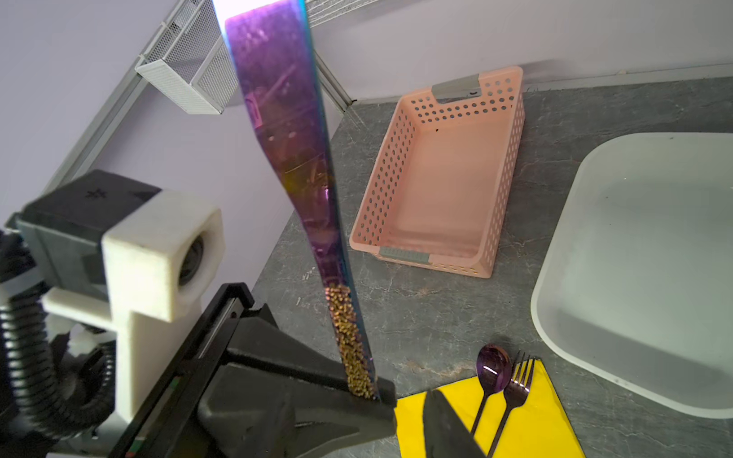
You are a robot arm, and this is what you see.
Guess how far the pink perforated basket at (505,162) is from the lens. Answer in cm.
Answer:
40.7
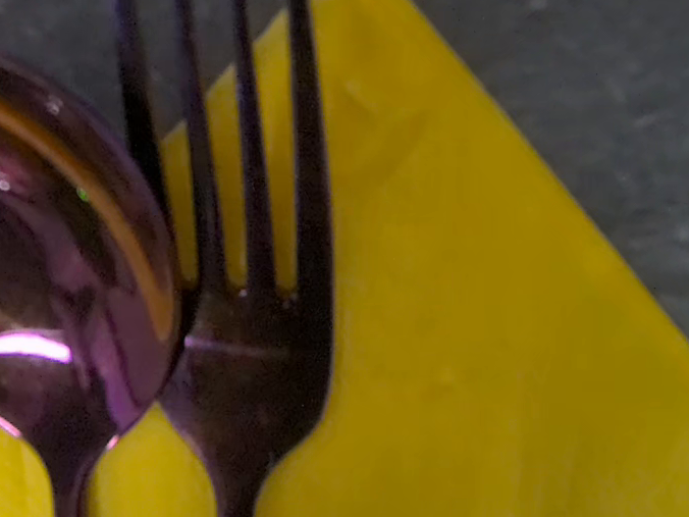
Guess how far the paper napkin at (516,500) is from the lens. Answer in cm.
Answer:
9.2
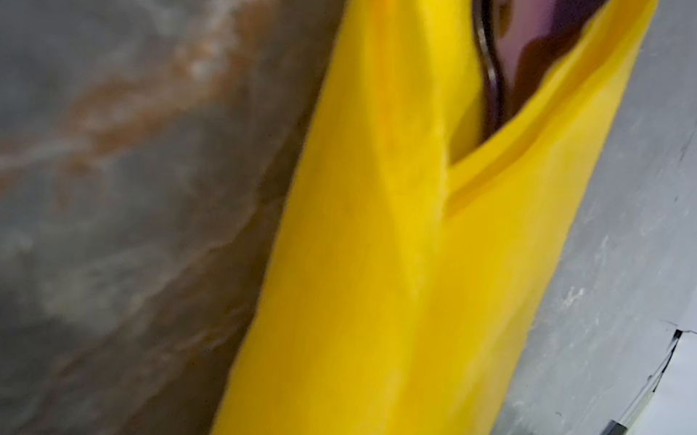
Guess how far the surface at (627,328) is from the lens. Answer in cm.
Answer:
29.6
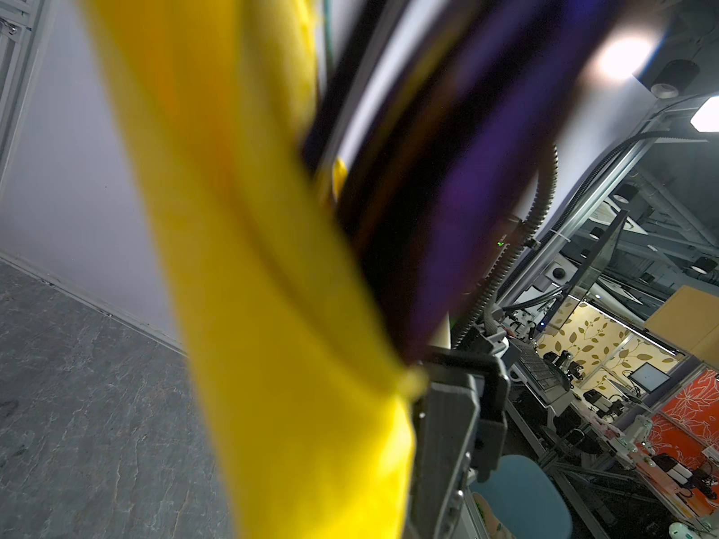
Guess how far the surface at (42,147) is from the lens. Answer in cm.
Answer:
52.0
